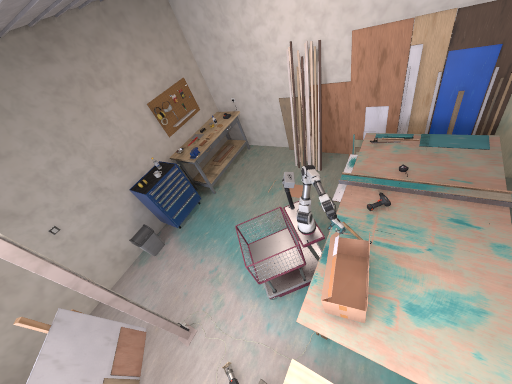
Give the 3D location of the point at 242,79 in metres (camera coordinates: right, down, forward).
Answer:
(-0.236, -1.964, 3.907)

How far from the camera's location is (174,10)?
3.566 meters

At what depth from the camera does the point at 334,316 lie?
162.4 centimetres

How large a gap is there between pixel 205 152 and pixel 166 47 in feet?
5.747

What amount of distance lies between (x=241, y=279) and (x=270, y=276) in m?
0.813

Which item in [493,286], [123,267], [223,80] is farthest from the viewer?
[223,80]

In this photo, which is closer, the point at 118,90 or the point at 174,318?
the point at 174,318

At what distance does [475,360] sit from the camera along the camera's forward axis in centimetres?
126.8

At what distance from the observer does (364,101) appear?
9.965ft

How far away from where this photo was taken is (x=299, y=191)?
364.6 cm

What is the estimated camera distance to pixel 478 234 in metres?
1.697

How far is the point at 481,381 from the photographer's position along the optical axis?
1210 millimetres

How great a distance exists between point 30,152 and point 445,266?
4.104 m

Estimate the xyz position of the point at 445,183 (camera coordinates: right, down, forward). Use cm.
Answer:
(175.0, -7.8, 206.7)

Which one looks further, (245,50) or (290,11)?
(245,50)

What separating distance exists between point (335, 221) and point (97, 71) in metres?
3.406

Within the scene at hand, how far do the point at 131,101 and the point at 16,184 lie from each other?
1699 mm

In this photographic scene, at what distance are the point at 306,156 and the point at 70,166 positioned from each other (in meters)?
3.484

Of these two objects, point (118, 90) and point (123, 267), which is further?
point (123, 267)

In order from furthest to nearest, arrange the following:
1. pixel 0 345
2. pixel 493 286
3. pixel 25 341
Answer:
pixel 25 341 → pixel 0 345 → pixel 493 286

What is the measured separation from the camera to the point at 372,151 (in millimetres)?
2634

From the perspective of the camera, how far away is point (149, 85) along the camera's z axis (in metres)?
3.467

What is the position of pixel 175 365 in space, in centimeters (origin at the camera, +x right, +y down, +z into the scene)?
(-88.7, 191.1, 246.5)
